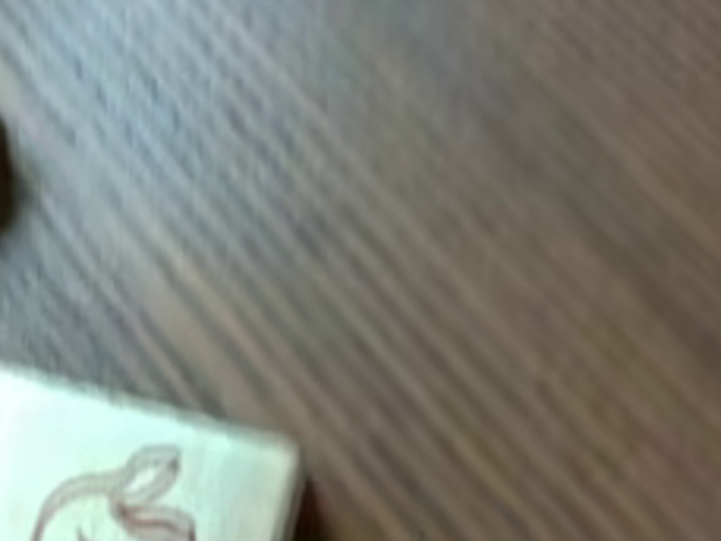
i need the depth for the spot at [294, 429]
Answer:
Looks like 0.119 metres.
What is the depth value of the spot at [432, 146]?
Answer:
Maybe 0.126 metres.
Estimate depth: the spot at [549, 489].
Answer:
Around 0.119 metres.
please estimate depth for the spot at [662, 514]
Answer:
0.118 metres.
